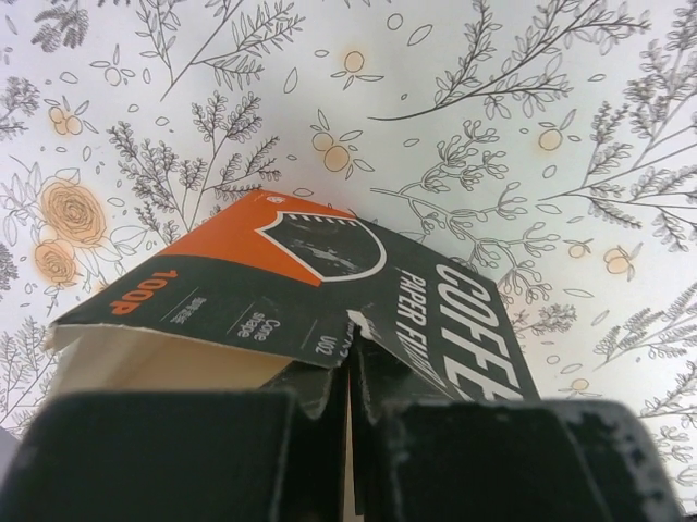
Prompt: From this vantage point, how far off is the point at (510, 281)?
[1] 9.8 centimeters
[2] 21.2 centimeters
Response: 2

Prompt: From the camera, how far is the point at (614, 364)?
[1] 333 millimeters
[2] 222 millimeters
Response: 2

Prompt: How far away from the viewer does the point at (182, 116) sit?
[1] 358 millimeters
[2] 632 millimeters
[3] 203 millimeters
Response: 3

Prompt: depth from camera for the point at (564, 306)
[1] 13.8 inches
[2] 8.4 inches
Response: 2

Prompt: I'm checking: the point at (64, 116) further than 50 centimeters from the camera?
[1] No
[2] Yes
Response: 1

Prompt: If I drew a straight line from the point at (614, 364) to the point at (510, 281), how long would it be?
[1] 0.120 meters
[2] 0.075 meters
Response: 2

